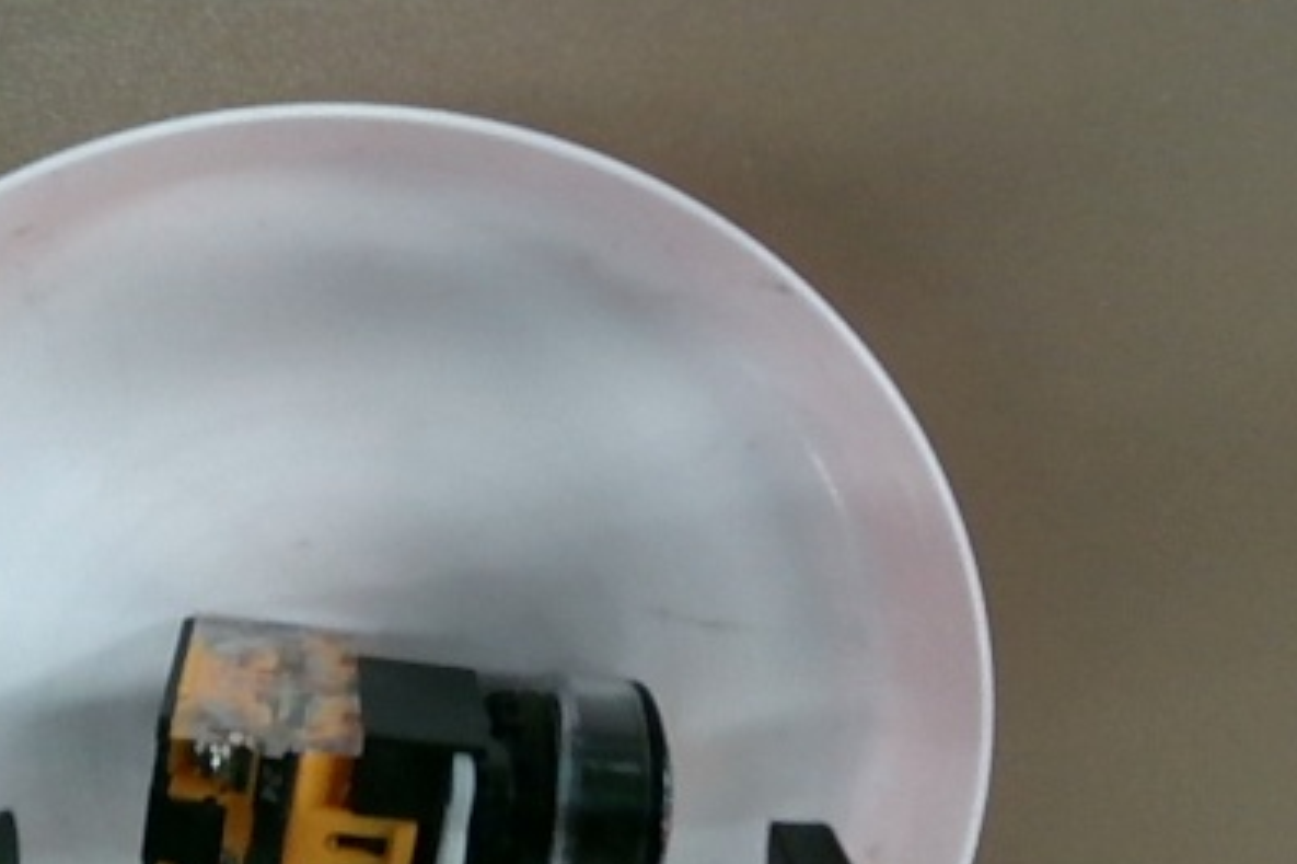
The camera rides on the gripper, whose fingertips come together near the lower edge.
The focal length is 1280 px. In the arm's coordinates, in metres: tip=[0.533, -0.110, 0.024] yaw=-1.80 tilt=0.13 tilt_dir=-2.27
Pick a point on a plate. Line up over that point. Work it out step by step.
Plate: at (431, 376)
Going straight down, the gripper lands at: (403, 852)
Gap right in the picture ≈ 0.007 m
Gap up in the picture ≈ 0.058 m
Picture right, in the arm's axes = (cos(yaw), sin(yaw)) = (cos(-1.80), sin(-1.80)) = (-0.227, -0.974)
Picture up, in the arm's axes = (-sin(yaw), cos(yaw)) = (0.974, -0.227)
Move = gap right * picture right + gap up * picture up = 0.007 * (-0.227, -0.974) + 0.058 * (0.974, -0.227) = (0.055, -0.020) m
New position = tip + move = (0.533, -0.110) + (0.055, -0.020) = (0.588, -0.130) m
Length of the move = sqrt(0.055^2 + (-0.020)^2) = 0.059 m
Lined up before the move (within 0.02 m)? 0.059 >= 0.02, so no
